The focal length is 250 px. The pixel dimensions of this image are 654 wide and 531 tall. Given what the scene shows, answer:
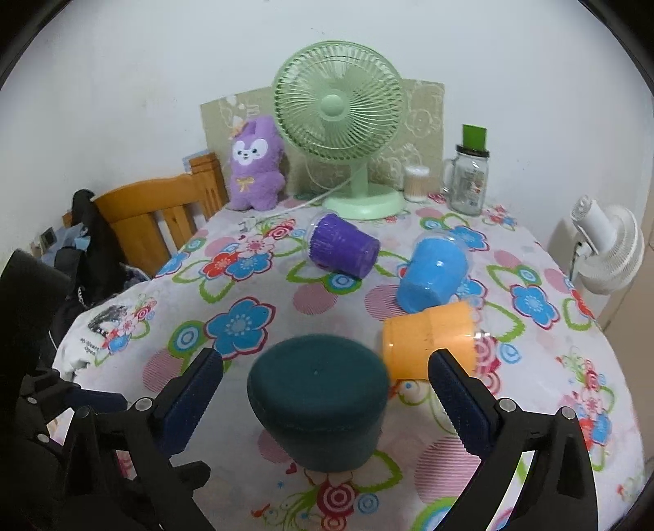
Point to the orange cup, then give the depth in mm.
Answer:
[430, 339], 171 mm

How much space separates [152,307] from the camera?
312mm

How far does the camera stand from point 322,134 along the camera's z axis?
34.9 centimetres

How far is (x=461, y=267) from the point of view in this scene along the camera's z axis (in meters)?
0.246

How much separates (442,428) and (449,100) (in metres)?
0.636

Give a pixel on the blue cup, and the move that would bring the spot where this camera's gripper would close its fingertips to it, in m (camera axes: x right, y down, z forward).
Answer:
(433, 273), offset (0.108, -0.043, 0.107)

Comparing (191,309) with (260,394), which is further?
(191,309)

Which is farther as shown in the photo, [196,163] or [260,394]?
[196,163]

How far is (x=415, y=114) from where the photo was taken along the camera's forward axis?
0.468 meters

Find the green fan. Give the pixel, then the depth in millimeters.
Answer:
(339, 98), 297 millimeters

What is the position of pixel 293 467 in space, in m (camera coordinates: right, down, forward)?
(-0.024, 0.144, 0.152)

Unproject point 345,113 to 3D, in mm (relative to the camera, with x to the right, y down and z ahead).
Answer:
(30, -246, 314)

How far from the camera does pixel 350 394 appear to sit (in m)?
0.091

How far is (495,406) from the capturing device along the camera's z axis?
0.200 ft

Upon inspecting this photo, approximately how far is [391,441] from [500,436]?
140 millimetres

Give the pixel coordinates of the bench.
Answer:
(592, 318)

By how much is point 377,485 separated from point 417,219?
1.421 feet

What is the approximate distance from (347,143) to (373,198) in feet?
0.511

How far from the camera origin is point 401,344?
180 mm

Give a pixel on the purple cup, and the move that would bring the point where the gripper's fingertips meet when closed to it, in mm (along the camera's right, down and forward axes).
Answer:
(343, 245), offset (22, -77, 171)

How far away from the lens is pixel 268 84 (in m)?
0.457

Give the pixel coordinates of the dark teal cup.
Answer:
[318, 404]

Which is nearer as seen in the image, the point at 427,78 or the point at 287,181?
the point at 427,78
